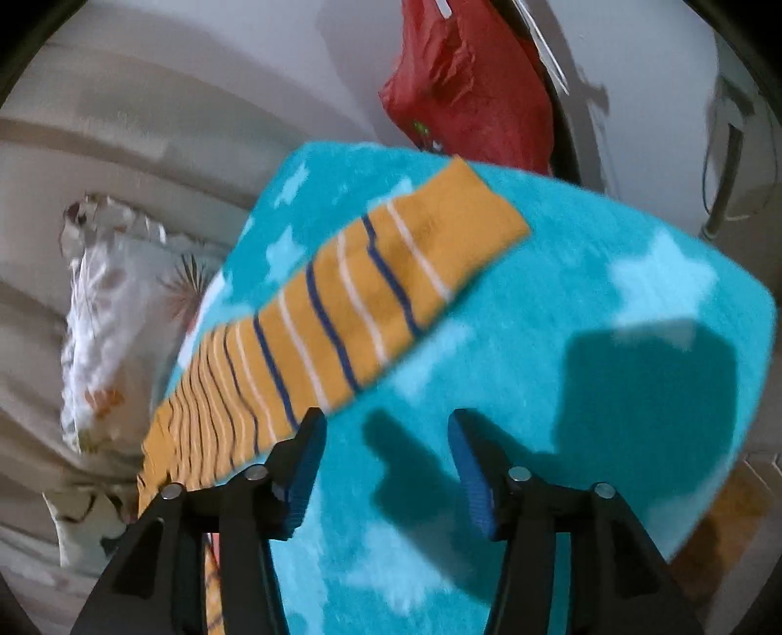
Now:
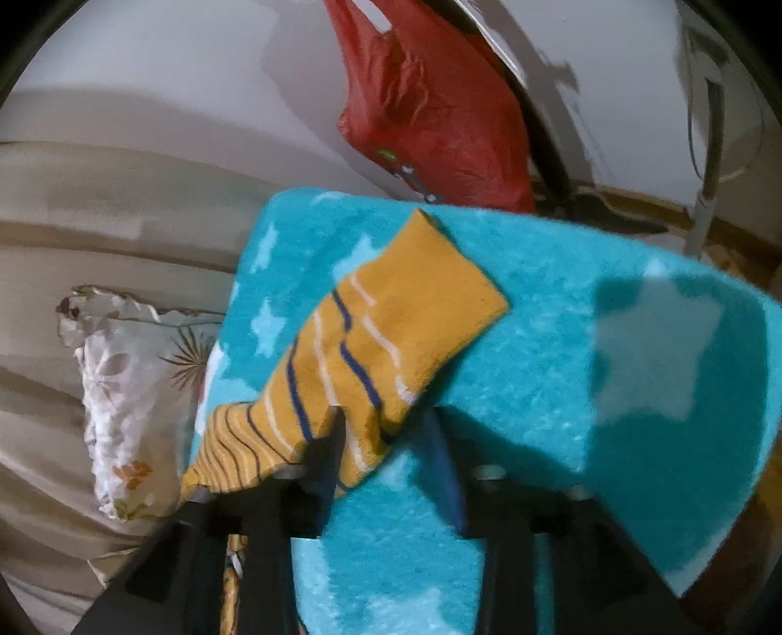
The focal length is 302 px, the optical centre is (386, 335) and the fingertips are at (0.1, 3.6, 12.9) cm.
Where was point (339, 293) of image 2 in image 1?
[370, 218]
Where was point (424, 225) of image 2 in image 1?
[466, 171]
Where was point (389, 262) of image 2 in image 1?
[428, 196]
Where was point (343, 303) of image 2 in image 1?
[373, 227]
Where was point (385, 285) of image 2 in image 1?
[421, 213]
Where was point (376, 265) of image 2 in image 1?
[414, 197]
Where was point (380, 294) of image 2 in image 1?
[414, 220]
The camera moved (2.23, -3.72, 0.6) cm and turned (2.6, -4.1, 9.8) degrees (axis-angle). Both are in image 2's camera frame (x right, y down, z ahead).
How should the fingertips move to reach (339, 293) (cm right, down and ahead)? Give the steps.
Match in image 1: (370, 218)
Lens distortion: too large to triangulate
Depth ~ 16.1 cm
Right of the camera = (x - centre x) * depth / focal length = (339 - 386) * 16.1 / 302 = -2.5 cm
Down from the camera = (y - centre y) * depth / focal length = (293 - 335) * 16.1 / 302 = -2.2 cm
Offset = (right, down, depth) - fingertips = (-2.5, -2.2, 16.1) - (0.1, 3.6, 12.9) = (-2.6, -5.8, 3.2) cm
Between the fingers? no
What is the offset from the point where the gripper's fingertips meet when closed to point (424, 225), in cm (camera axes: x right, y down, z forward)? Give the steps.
Match in image 1: (466, 171)
Lens distortion: too large to triangulate
Depth ~ 13.6 cm
Right of the camera ~ 1.8 cm
Down from the camera ~ -5.2 cm
Offset = (right, down, depth) - fingertips = (1.8, -5.2, 13.6) - (0.1, 3.6, 12.9) = (1.7, -8.8, 0.7) cm
Between the fingers? no
